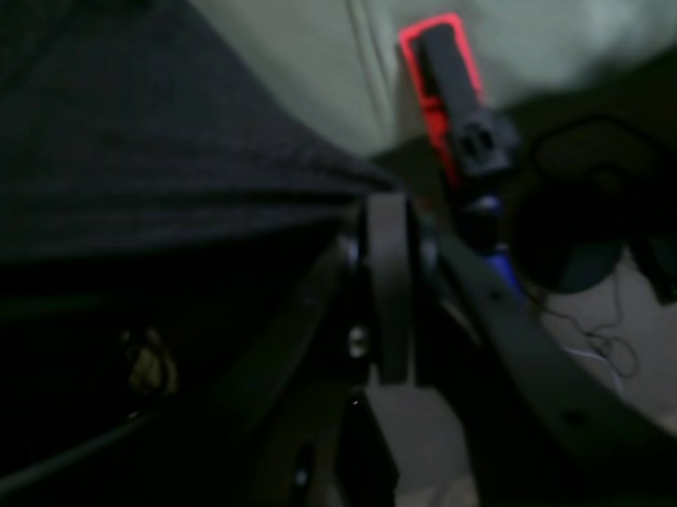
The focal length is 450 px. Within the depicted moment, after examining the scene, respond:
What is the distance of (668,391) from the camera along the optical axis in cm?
79.3

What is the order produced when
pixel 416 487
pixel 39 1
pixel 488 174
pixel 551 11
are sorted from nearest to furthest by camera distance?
pixel 488 174
pixel 551 11
pixel 39 1
pixel 416 487

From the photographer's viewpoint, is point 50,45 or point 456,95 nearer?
point 456,95

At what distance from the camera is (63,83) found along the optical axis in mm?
237

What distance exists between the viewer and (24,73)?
0.241m

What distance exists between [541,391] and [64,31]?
0.269m

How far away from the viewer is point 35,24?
23.9 cm

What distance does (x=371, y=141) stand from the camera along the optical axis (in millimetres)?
213

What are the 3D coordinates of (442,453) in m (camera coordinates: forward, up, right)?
(0.907, -0.422, 0.220)

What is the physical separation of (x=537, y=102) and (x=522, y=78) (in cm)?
1.3

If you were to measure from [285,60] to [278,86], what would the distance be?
0.013m

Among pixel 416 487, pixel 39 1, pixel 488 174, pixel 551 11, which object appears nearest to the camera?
pixel 488 174

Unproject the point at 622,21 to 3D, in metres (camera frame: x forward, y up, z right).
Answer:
(0.186, 0.105, 0.127)

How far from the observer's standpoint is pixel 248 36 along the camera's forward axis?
228 mm

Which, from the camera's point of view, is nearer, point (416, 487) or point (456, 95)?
point (456, 95)

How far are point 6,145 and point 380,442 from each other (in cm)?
83.6

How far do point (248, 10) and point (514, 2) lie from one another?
127 mm

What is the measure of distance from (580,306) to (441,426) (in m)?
0.379

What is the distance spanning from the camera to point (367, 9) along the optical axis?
21.5 cm

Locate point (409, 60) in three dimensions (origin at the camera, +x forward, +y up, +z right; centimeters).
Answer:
(20.5, 8.9, 3.3)

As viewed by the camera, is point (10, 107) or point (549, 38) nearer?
point (549, 38)

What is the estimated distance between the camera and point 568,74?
193 millimetres

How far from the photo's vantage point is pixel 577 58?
191 mm
